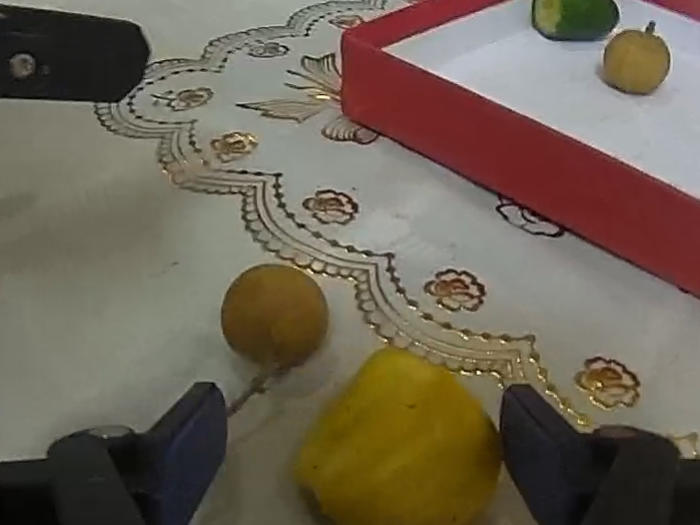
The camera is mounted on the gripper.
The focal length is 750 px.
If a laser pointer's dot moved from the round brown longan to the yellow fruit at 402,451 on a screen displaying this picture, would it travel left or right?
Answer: right
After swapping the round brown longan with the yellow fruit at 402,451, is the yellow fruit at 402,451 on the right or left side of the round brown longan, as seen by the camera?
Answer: left
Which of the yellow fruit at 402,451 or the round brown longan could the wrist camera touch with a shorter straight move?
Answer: the yellow fruit
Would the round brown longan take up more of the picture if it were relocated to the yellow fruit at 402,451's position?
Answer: yes
